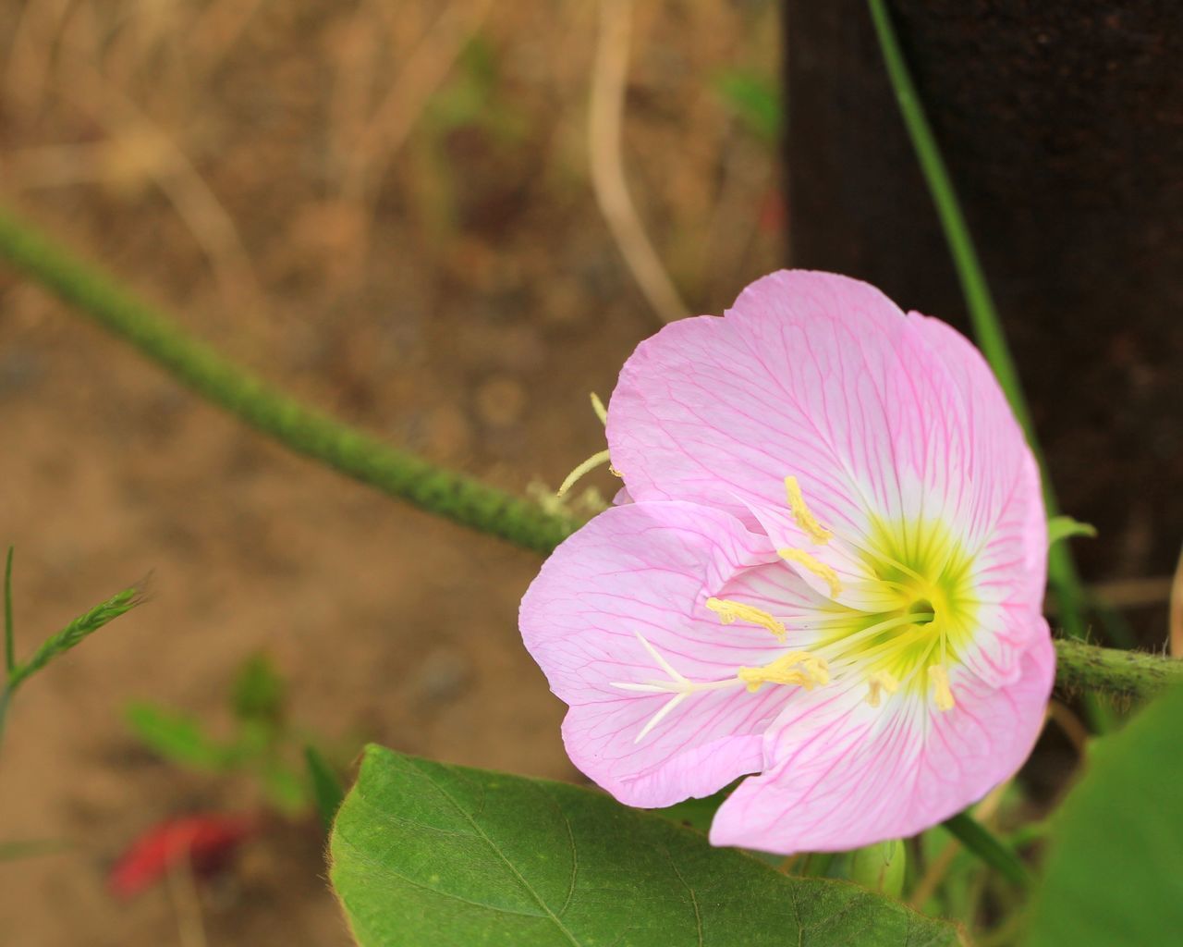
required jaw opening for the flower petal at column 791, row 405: 2.8 cm
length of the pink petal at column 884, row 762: 2.7 cm
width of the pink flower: 4.7 cm
